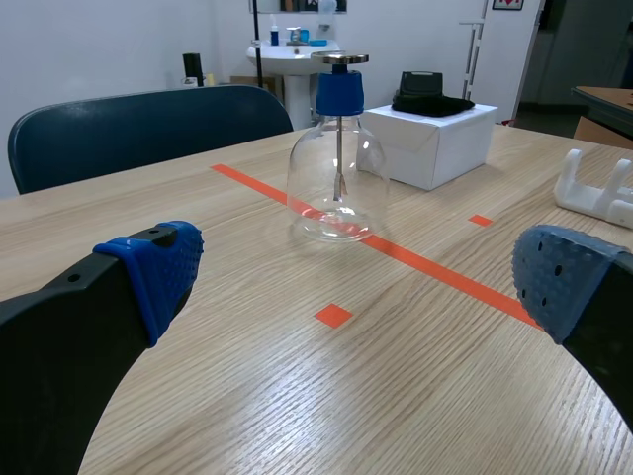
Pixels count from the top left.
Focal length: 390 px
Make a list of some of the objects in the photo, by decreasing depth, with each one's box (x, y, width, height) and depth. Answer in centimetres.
1. black device: [400, 71, 43, 26], 244.8 cm
2. white sink: [246, 41, 94, 89], 222.3 cm
3. black device: [183, 52, 21, 35], 174.5 cm
4. dark blue chair: [8, 85, 285, 109], 54.0 cm
5. white box: [361, 105, 136, 85], 44.6 cm
6. white plastic holder: [554, 149, 79, 80], 39.4 cm
7. clear glass jar: [287, 116, 102, 125], 31.9 cm

